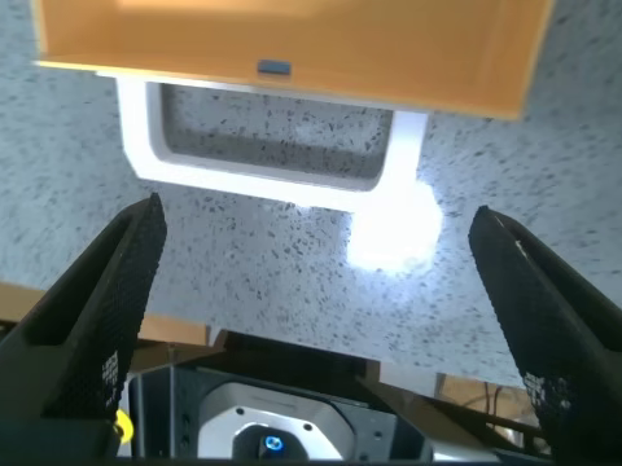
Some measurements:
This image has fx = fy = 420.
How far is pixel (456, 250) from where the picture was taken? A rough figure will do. 24 cm
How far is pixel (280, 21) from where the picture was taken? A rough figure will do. 21 cm
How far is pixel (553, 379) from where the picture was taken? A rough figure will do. 9 cm
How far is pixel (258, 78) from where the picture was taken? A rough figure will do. 17 cm
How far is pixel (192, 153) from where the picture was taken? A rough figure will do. 24 cm
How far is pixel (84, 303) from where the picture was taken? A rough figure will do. 8 cm
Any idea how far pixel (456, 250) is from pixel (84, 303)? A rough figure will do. 20 cm
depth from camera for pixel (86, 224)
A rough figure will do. 28 cm
